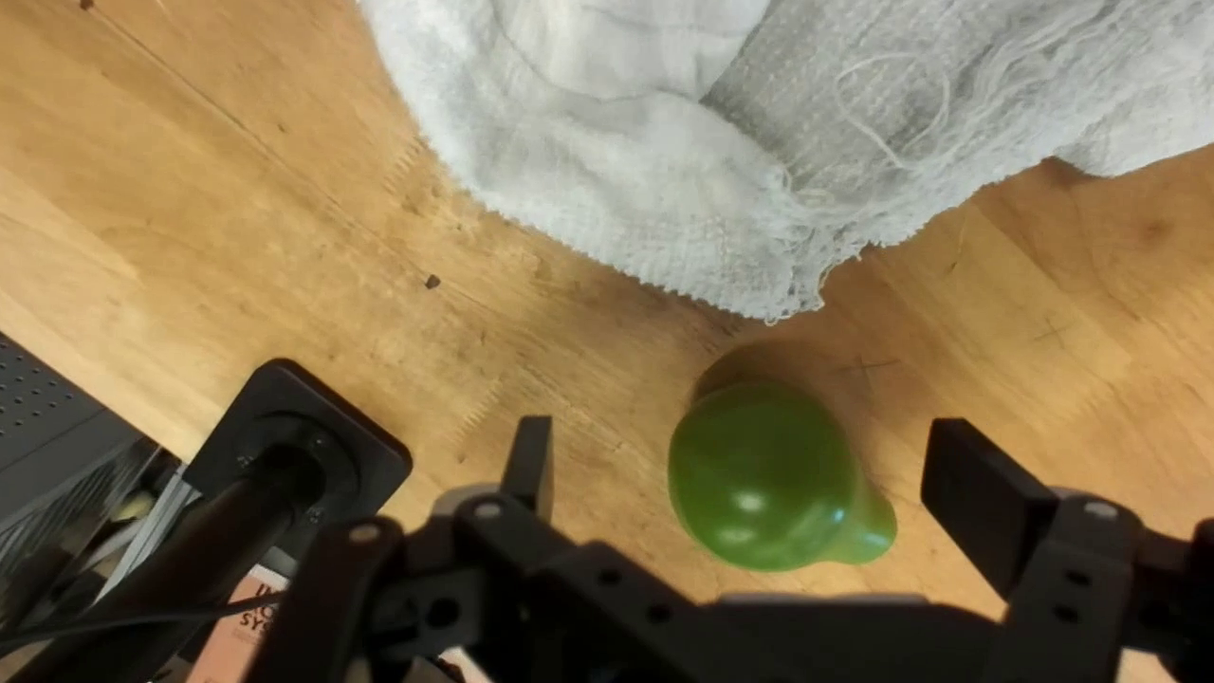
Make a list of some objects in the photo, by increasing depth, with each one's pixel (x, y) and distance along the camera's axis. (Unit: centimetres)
white cloth: [729, 155], 18.5 cm
green pear: [761, 475], 21.4 cm
black metal pole mount: [289, 457], 28.5 cm
gray perforated metal box: [67, 460], 93.9 cm

